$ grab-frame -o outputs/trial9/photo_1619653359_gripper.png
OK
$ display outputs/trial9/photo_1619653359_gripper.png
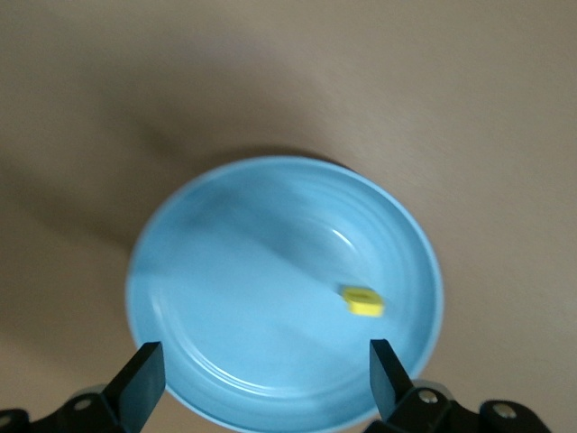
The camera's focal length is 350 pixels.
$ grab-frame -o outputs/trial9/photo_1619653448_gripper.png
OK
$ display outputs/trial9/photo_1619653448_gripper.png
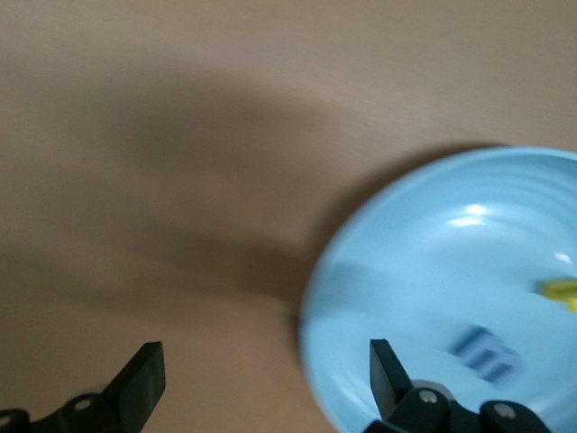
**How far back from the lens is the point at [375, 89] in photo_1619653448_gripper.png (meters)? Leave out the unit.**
0.175

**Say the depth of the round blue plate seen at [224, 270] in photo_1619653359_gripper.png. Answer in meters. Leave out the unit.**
0.231

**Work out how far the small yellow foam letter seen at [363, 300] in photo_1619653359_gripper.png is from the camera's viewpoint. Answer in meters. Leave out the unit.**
0.221

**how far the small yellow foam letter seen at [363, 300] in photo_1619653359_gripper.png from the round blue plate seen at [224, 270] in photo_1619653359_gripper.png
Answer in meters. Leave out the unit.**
0.092

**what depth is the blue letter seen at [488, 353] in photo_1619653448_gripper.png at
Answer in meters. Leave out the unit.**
0.203

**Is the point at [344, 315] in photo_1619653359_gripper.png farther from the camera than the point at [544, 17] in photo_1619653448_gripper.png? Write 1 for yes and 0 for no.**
1

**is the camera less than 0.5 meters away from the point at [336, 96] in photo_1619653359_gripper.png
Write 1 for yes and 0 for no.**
1

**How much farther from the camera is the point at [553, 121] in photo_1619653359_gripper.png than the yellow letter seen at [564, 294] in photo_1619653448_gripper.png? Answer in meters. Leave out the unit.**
0.030

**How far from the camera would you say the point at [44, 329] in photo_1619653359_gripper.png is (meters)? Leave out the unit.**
0.251

